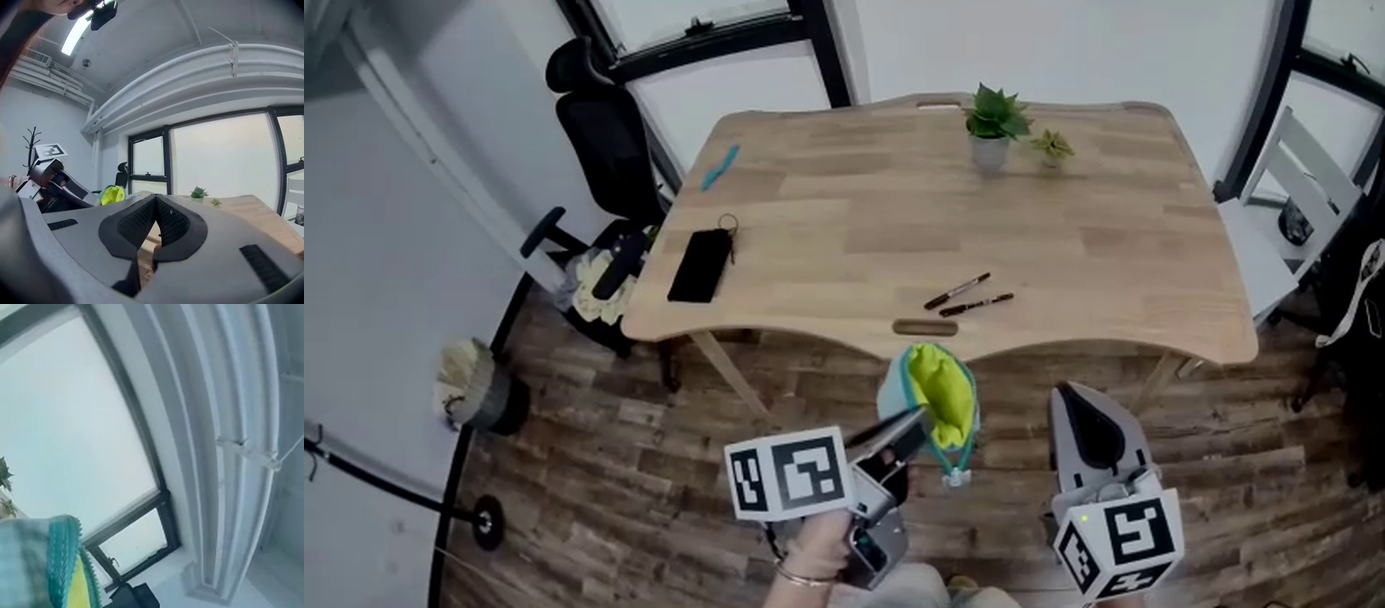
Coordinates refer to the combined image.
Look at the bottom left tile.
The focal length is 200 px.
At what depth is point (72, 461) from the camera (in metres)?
1.38

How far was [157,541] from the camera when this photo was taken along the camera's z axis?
7.162 feet

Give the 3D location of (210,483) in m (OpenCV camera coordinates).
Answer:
(0.480, 0.213, 1.751)

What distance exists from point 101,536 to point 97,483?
50.1 centimetres

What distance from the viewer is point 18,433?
3.614 ft

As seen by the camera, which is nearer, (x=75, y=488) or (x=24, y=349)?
(x=24, y=349)

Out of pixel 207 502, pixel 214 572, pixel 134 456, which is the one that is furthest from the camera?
pixel 214 572

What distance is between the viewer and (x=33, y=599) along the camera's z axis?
0.07 m

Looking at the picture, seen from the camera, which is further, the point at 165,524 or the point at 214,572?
the point at 214,572

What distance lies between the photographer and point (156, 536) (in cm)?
213.9

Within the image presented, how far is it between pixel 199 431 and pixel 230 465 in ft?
0.99

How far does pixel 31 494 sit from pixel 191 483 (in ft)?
4.05

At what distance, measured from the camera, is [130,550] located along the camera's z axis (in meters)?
2.00

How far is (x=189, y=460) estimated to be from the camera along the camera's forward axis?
1558 millimetres

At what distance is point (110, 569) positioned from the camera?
189.2 cm

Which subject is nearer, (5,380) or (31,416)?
(5,380)

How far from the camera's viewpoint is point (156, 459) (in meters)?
1.73

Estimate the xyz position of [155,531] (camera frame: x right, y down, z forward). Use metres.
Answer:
(0.070, 0.776, 2.090)

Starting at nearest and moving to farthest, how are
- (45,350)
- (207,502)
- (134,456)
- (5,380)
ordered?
(5,380), (45,350), (134,456), (207,502)

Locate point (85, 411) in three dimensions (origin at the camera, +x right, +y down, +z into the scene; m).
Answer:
(-0.422, -0.313, 1.343)

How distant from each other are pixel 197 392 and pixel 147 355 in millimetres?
390

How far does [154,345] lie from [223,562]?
84.09 inches

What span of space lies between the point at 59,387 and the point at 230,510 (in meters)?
1.52
